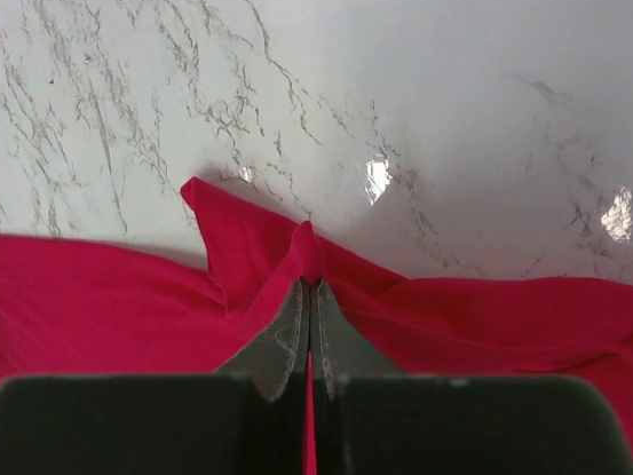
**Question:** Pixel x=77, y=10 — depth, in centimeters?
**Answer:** It's about 23.2cm away.

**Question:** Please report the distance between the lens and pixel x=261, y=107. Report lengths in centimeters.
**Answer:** Roughly 19.5cm from the viewpoint.

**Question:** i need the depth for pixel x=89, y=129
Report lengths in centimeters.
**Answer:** 25.4cm, roughly.

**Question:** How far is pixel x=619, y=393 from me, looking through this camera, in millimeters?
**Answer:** Its depth is about 150mm.

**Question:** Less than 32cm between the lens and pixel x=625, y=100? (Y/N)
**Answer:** Y.

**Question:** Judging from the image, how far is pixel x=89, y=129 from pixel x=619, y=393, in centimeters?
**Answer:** Around 27.9cm, point to point.

